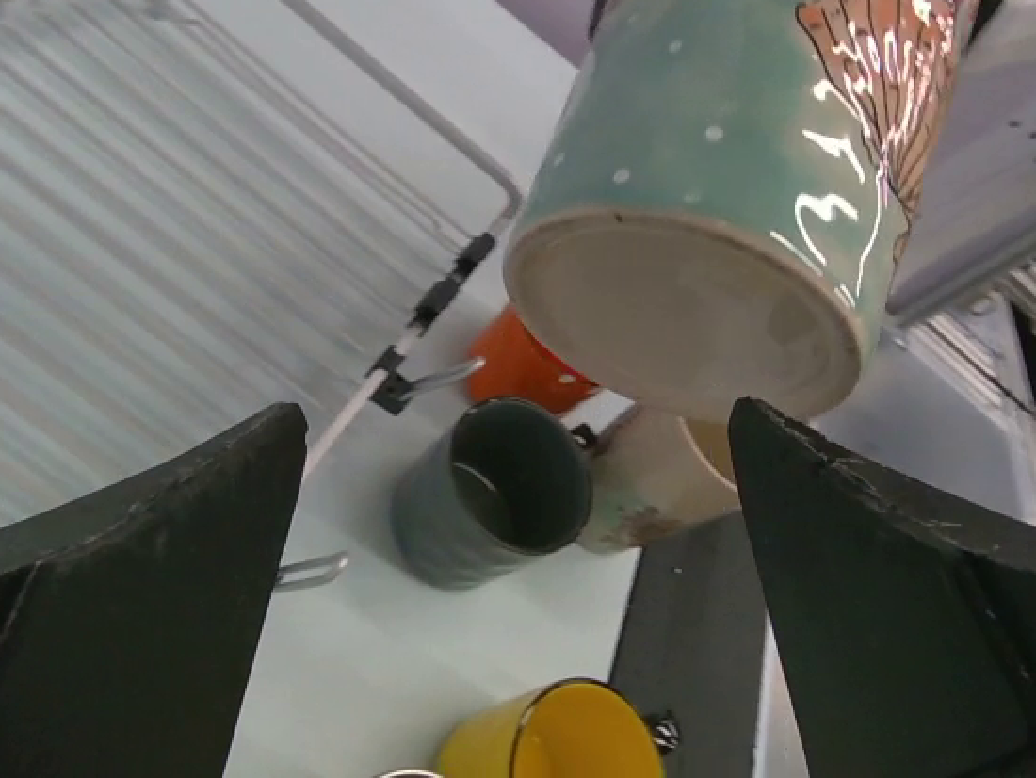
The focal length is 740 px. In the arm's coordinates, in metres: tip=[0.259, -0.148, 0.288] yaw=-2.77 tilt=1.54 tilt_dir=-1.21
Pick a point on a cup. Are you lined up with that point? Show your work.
Cup: pixel (711, 232)
Going straight down, the gripper lands at: (215, 685)
Error right in the image ≈ 0.009 m
Error up in the image ≈ 0.012 m
Image right, in the arm's axes = (cos(yaw), sin(yaw)) = (cos(-2.77), sin(-2.77)) = (-0.932, -0.363)
Image up, in the arm's axes = (-sin(yaw), cos(yaw)) = (0.363, -0.932)
Move = error right · image right + error up · image up = 0.009 · (-0.932, -0.363) + 0.012 · (0.363, -0.932) = (-0.004, -0.014) m
New position = tip + move = (0.259, -0.148) + (-0.004, -0.014) = (0.255, -0.162) m
Length of the move = √((-0.004)² + (-0.014)²) = 0.015 m
Lined up (within 0.02 m)? 0.015 < 0.02, so yes
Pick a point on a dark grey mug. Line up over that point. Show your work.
Dark grey mug: pixel (498, 496)
Going straight down, the gripper lands at: (215, 685)
Error right in the image ≈ 0.142 m
Error up in the image ≈ 0.124 m
Image right, in the arm's axes = (cos(yaw), sin(yaw)) = (cos(-2.77), sin(-2.77)) = (-0.932, -0.363)
Image up, in the arm's axes = (-sin(yaw), cos(yaw)) = (0.363, -0.932)
Move = error right · image right + error up · image up = 0.142 · (-0.932, -0.363) + 0.124 · (0.363, -0.932) = (-0.087, -0.167) m
New position = tip + move = (0.259, -0.148) + (-0.087, -0.167) = (0.172, -0.315) m
Length of the move = √((-0.087)² + (-0.167)²) = 0.188 m
Already lined up (within 0.02 m)? 0.188 ≥ 0.02, so no
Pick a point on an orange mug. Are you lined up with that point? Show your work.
Orange mug: pixel (518, 368)
Going straight down, the gripper lands at: (215, 685)
Error right in the image ≈ 0.131 m
Error up in the image ≈ 0.192 m
Image right, in the arm's axes = (cos(yaw), sin(yaw)) = (cos(-2.77), sin(-2.77)) = (-0.932, -0.363)
Image up, in the arm's axes = (-sin(yaw), cos(yaw)) = (0.363, -0.932)
Move = error right · image right + error up · image up = 0.131 · (-0.932, -0.363) + 0.192 · (0.363, -0.932) = (-0.052, -0.226) m
New position = tip + move = (0.259, -0.148) + (-0.052, -0.226) = (0.207, -0.374) m
Length of the move = √((-0.052)² + (-0.226)²) = 0.232 m
Lined up (within 0.02 m)? 0.232 ≥ 0.02, so no
